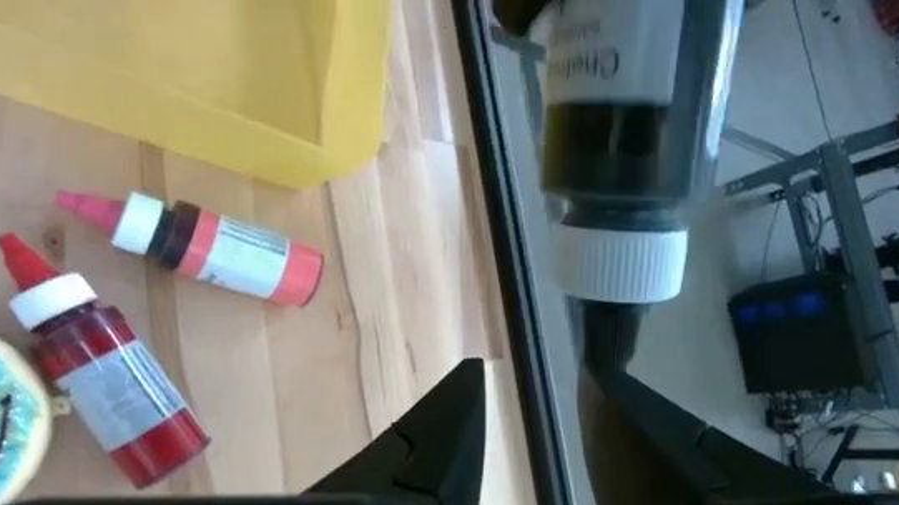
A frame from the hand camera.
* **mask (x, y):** not in the image
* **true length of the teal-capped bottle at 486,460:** not visible
